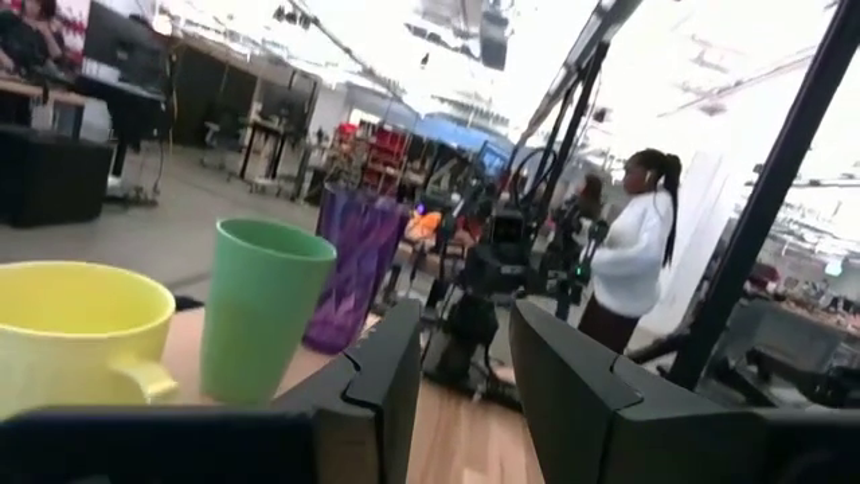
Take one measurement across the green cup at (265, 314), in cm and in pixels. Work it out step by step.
Physical span ≈ 7.1 cm
Edges: (206, 306), (308, 321)
Span in pixels = √((308 − 206)² + (321 − 306)²) = 103 px
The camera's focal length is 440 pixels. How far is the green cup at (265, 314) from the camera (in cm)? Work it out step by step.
Distance from the camera = focal length × physical span / span in pixels = 440 × 7.1 / 103 = 30.3 cm
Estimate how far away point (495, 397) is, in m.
0.785
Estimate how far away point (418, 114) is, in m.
5.119
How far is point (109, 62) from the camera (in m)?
3.644
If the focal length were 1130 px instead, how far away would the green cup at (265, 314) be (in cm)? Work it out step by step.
Distance from the camera = focal length × physical span / span in pixels = 1130 × 7.1 / 103 = 77.9 cm
